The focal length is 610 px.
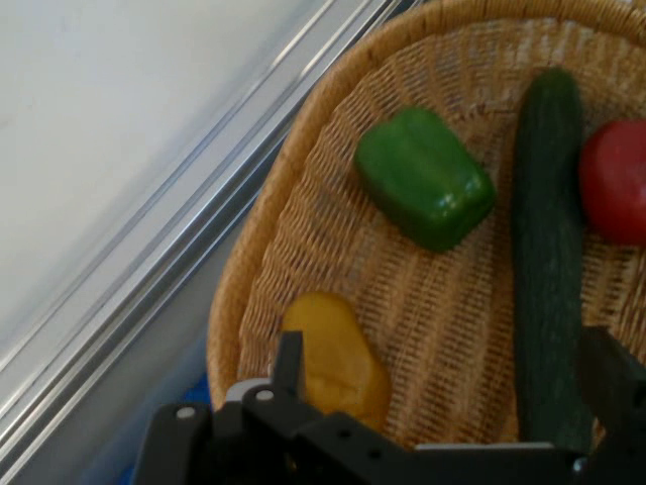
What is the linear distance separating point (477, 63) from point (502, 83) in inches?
0.90

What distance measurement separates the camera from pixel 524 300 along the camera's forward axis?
33.2cm

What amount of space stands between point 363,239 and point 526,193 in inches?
4.41

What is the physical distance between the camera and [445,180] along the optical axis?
1.173 ft

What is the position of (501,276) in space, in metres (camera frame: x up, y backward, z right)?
(-0.022, -0.388, 0.113)

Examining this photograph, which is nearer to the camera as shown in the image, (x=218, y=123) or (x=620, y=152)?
(x=620, y=152)

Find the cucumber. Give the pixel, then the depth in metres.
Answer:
(545,254), 0.339 metres

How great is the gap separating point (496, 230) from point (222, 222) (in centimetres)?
23.1

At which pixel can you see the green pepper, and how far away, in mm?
(424, 177), 361 mm

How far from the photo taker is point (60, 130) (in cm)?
45.5

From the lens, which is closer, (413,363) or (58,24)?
(413,363)

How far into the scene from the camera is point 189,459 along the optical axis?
10.6 cm

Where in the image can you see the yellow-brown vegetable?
(338, 365)

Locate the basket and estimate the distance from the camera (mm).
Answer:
(293, 193), 393 mm

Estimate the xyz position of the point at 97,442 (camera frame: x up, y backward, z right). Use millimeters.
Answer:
(-184, -566, -208)

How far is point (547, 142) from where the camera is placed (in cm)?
37.3

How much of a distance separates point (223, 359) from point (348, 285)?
0.107 m

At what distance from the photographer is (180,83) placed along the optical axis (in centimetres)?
51.1

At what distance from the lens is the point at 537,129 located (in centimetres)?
38.1

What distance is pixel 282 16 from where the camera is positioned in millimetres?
551
